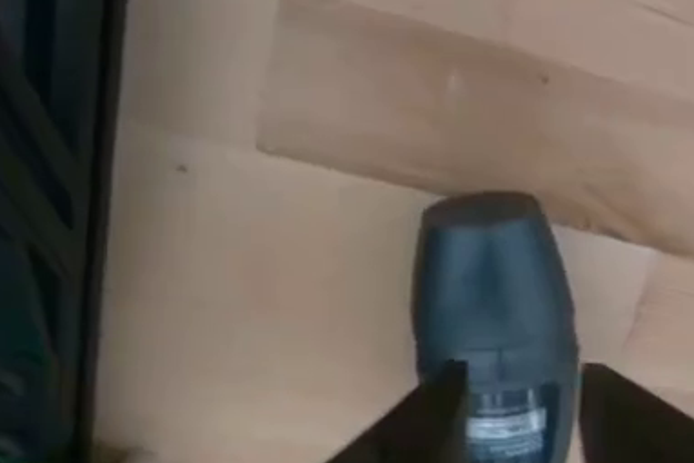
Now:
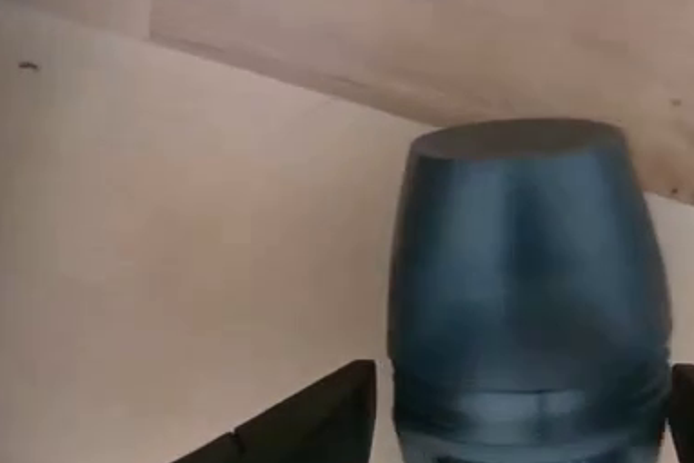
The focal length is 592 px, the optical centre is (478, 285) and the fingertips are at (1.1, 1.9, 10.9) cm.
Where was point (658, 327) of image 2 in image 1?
[569, 314]
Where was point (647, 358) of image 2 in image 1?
[561, 329]
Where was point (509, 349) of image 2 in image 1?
[480, 326]
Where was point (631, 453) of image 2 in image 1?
[558, 386]
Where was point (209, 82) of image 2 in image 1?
[294, 174]
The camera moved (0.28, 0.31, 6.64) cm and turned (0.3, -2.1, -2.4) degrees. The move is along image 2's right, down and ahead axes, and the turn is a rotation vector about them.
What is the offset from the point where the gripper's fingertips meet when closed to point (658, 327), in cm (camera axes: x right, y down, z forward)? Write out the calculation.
Match in image 1: (569, 314)
Lens distortion: small
With the camera's turn undone = (569, 314) rotated by (-0.3, 2.1, 2.4) degrees = (590, 322)
Shift in x = 590 - 658 = -68 px
Pixels from centre = 590 - 478 = 112 px
Depth = (focal length * move right - pixels from centre * move ahead) / shift = (592 * 0.28 - 112 * 6.64) / (-68) = (165.76 - 743.68) / (-68) = -577.92 / (-68) = 8.5 cm
Right of the camera = (x - centre x) * depth / focal length = (658 - 478) * 8.5 / 592 = 2.6 cm
Down from the camera = (y - centre y) * depth / focal length = (327 - 285) * 8.5 / 592 = 0.6 cm
Offset = (right, down, depth) - fingertips = (2.6, 0.6, 8.5) - (1.1, 1.9, 10.9) = (1.5, -1.3, -2.4) cm
Between the fingers? no
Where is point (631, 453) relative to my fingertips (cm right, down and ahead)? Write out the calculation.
Match in image 1: (558, 386)
Lens distortion: small
With the camera's turn undone = (558, 386) rotated by (-0.3, 2.1, 2.4) degrees = (576, 393)
Shift in y = 393 - 453 = -60 px
Pixels from centre = 393 - 285 = 108 px
Depth = (focal length * move down - pixels from centre * move ahead) / shift = (592 * 0.31 - 108 * 6.64) / (-60) = (183.52 - 717.12) / (-60) = -533.6 / (-60) = 8.9 cm
Right of the camera = (x - centre x) * depth / focal length = (631 - 478) * 8.9 / 592 = 2.3 cm
Down from the camera = (y - centre y) * depth / focal length = (453 - 285) * 8.9 / 592 = 2.5 cm
Offset = (right, down, depth) - fingertips = (2.3, 2.5, 8.9) - (1.1, 1.9, 10.9) = (1.2, 0.6, -2.0) cm
Between the fingers? yes
